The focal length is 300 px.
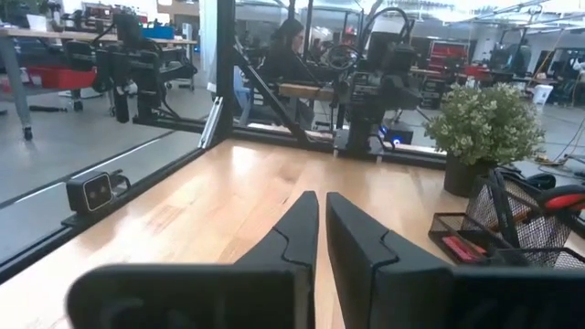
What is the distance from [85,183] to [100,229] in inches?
2.51

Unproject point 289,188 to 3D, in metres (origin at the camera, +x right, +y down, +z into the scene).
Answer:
(-0.005, 0.048, 0.551)

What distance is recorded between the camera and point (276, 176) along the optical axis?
1.951 ft

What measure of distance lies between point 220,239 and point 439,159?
1.938 ft

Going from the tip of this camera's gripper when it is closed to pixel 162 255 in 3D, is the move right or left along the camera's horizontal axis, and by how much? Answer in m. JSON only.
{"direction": "left", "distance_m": 0.165}

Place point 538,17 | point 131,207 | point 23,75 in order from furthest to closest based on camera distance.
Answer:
1. point 538,17
2. point 23,75
3. point 131,207

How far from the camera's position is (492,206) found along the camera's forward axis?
398 millimetres

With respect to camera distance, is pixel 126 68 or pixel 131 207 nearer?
pixel 131 207

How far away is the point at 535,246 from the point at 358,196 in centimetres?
26.1

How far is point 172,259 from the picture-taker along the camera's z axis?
34.6 cm

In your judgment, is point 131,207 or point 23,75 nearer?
point 131,207

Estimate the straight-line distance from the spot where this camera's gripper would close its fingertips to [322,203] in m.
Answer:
0.405

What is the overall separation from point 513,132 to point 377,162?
29.2 centimetres

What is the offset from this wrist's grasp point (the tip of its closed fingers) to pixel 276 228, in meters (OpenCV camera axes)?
(-0.015, -0.001, -0.032)

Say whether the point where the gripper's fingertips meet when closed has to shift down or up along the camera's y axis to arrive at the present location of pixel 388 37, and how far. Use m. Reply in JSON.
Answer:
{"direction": "up", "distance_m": 0.269}

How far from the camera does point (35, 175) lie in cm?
202.7

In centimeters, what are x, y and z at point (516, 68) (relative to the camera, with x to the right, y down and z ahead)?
(295.8, -123.1, 384.5)

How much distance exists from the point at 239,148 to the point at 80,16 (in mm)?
3492

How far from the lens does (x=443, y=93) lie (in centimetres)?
56.1

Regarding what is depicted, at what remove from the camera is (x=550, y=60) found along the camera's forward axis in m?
3.753

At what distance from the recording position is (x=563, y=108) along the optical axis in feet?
12.627

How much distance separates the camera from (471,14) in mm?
3729

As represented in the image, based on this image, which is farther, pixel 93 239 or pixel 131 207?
pixel 131 207

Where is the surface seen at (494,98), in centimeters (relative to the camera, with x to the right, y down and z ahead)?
(35.4, -11.3, 51.3)

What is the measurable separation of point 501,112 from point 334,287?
42.2 cm

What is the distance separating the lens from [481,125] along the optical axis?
1.639ft

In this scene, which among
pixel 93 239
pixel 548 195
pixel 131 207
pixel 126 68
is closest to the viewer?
pixel 548 195
